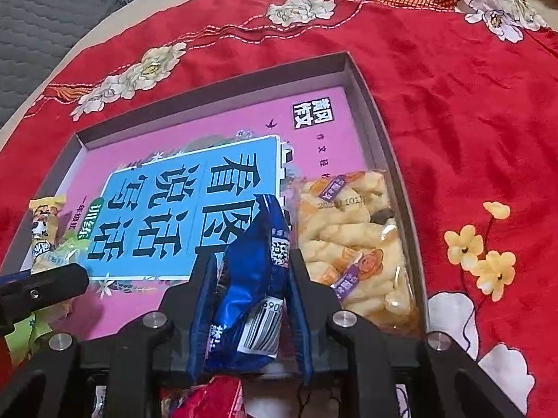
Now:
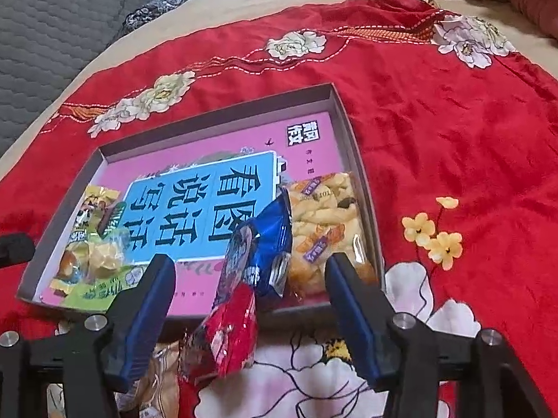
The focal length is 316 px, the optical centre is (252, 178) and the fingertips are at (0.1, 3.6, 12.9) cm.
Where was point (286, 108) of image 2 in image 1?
[292, 82]
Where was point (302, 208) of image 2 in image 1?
[321, 221]
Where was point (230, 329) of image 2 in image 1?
out of view
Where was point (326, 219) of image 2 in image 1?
[356, 239]
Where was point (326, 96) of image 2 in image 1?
[340, 68]
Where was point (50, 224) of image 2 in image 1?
[21, 226]
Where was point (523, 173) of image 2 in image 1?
out of view
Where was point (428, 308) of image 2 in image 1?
[472, 352]
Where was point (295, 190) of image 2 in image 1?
[310, 193]
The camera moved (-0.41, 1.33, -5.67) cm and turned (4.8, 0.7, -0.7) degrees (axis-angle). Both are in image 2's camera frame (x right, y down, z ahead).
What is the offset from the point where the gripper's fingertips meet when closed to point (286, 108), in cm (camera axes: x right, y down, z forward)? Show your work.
Same point in image 1: (292, 82)
Lens distortion: small
With the camera's turn undone = (292, 82) rotated by (-4.8, -0.7, 0.7) degrees = (288, 111)
Parallax in y = 111 − 108 = 3 px, too small to triangulate
Depth ≈ 32.3 cm
Right of the camera ≈ 3.6 cm
Down from the camera ≈ -7.3 cm
From the fingertips = (right, down, depth) − fingertips = (3.6, -7.3, 32.3) − (0.1, 3.6, 12.9) = (3.5, -10.9, 19.4) cm
If I closed now, would that point be between the fingertips? no
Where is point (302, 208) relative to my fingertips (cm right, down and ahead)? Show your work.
Same point in image 1: (321, 221)
Lens distortion: small
With the camera's turn undone = (321, 221) rotated by (-4.8, -0.7, 0.7) degrees = (317, 249)
Parallax in y = 249 − 208 = 41 px
Pixels from centre = 249 − 178 = 71 px
Depth = (focal length × move down − pixels from centre × move ahead) ÷ parallax = (316 × 1.33 − 71 × (-5.67)) ÷ 41 = (420.28 − (-402.57)) ÷ 41 = 822.85 ÷ 41 = 20.1 cm
Right of the camera = (x − centre x) × depth ÷ focal length = (302 − 252) × 20.1 ÷ 316 = 3.2 cm
Down from the camera = (y − centre y) × depth ÷ focal length = (208 − 178) × 20.1 ÷ 316 = 1.9 cm
From the fingertips = (right, down, depth) − fingertips = (3.2, 1.9, 20.1) − (0.1, 3.6, 12.9) = (3.1, -1.7, 7.2) cm
If I closed now, would that point be between the fingertips? no
